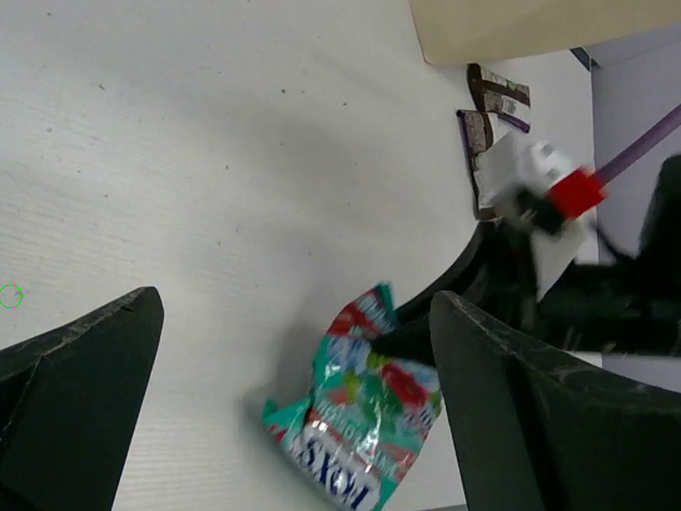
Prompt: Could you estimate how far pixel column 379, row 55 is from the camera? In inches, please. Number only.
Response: 18.6

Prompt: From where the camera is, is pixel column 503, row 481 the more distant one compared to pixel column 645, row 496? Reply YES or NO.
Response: YES.

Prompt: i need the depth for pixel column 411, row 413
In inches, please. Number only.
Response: 13.9

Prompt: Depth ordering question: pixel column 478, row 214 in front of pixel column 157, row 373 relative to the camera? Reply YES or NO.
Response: NO.

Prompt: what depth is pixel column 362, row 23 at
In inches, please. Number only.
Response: 18.1

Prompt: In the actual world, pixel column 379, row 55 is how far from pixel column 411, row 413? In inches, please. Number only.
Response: 12.9

